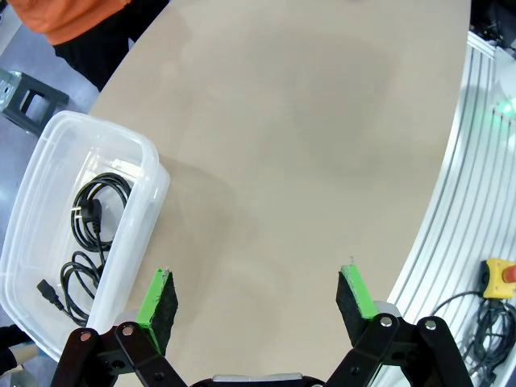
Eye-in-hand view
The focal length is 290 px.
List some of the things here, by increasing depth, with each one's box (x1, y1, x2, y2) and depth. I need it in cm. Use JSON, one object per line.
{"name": "black power cable", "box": [37, 173, 131, 327], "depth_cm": 39.1}
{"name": "clear plastic bin", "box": [0, 112, 169, 360], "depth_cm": 40.6}

